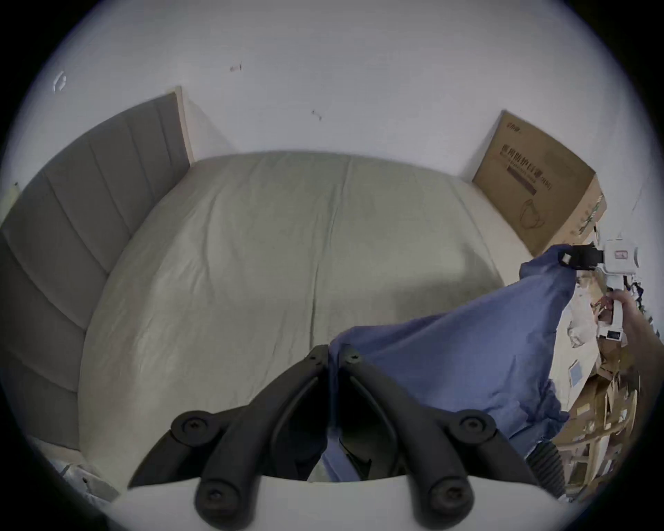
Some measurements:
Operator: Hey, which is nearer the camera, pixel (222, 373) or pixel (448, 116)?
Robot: Pixel (222, 373)
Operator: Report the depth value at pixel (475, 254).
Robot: 47.5 cm
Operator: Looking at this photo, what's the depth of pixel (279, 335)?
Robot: 29.5 cm
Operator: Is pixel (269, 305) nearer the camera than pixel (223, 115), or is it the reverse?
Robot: Pixel (269, 305)
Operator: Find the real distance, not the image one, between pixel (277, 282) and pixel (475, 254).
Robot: 53.5 cm
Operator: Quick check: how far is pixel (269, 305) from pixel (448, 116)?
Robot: 106.1 cm
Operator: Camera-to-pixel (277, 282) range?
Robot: 35.3 cm
